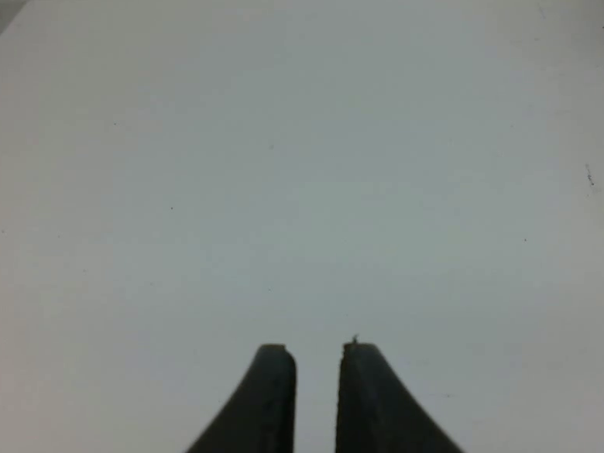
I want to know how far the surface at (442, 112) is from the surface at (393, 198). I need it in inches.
That's roughly 3 inches.
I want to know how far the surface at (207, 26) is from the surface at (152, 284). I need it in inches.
That's roughly 10 inches.
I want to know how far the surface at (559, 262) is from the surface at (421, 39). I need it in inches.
That's roughly 9 inches.
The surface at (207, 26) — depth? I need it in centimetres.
Its depth is about 51 centimetres.
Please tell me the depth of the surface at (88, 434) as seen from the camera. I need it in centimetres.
Roughly 26 centimetres from the viewpoint.
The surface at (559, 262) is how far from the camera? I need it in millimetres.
Around 307 millimetres.
